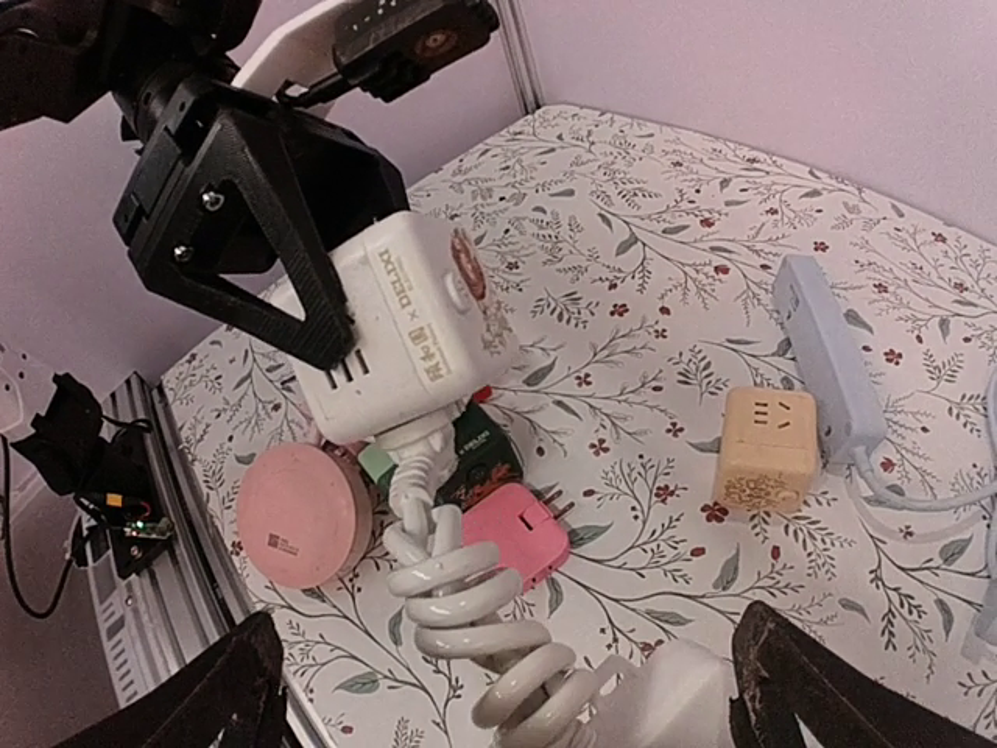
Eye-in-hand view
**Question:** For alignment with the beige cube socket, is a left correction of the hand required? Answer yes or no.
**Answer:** No

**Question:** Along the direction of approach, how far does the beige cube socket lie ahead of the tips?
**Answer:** 0.156 metres

